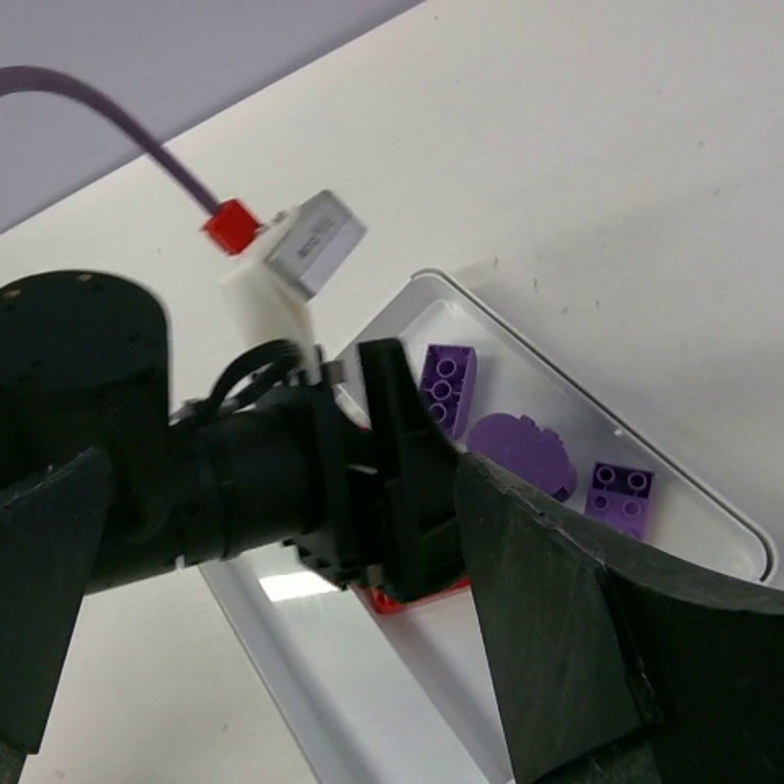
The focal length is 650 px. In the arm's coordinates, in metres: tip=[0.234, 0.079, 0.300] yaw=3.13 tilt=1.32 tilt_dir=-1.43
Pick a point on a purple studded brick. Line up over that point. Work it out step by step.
Purple studded brick: at (512, 441)
Spot straight below the gripper: (449, 541)
Gap right in the image ≈ -0.003 m
Gap up in the image ≈ 0.078 m
Image right, in the arm's axes = (cos(yaw), sin(yaw)) = (cos(3.13), sin(3.13)) = (-1.000, 0.012)
Image up, in the arm's axes = (-sin(yaw), cos(yaw)) = (-0.012, -1.000)
Move = gap right * image right + gap up * image up = -0.003 * (-1.000, 0.012) + 0.078 * (-0.012, -1.000) = (0.002, -0.078) m
Target = tip + move = (0.234, 0.079) + (0.002, -0.078) = (0.236, 0.001) m
Length of the move = sqrt(0.002^2 + (-0.078)^2) = 0.078 m
Lined up already (within 0.02 m)? 0.078 >= 0.02, so no
